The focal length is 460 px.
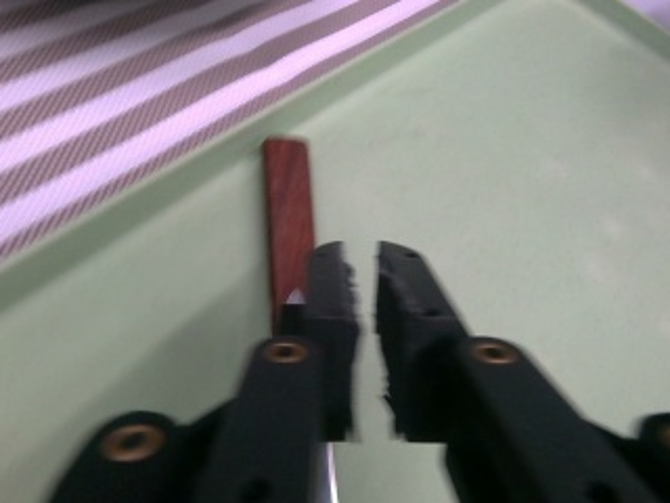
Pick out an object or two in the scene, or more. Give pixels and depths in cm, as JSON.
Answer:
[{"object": "knife handle", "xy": [287, 210], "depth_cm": 14.8}, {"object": "tray", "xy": [557, 158], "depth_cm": 20.4}]

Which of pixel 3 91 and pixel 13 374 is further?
pixel 3 91

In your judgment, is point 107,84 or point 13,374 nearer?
point 13,374

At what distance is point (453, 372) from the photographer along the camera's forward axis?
7.1 cm

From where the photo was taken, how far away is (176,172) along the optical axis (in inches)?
5.64

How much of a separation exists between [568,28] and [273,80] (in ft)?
0.601

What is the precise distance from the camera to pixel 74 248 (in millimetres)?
126

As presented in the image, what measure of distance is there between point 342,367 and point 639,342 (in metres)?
0.142

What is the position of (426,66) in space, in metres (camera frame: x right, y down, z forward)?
(0.042, -0.086, 0.212)

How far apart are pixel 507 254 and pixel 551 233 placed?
25mm

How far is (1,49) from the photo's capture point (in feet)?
0.531

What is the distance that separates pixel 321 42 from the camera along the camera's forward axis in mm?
207

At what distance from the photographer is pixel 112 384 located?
0.118 m

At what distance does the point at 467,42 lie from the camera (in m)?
0.229

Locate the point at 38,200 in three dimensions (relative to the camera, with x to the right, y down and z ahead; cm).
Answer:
(-9.3, -1.6, 13.8)

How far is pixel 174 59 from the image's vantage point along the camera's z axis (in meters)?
0.180

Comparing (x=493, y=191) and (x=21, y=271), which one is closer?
(x=21, y=271)

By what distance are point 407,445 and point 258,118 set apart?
11.7cm
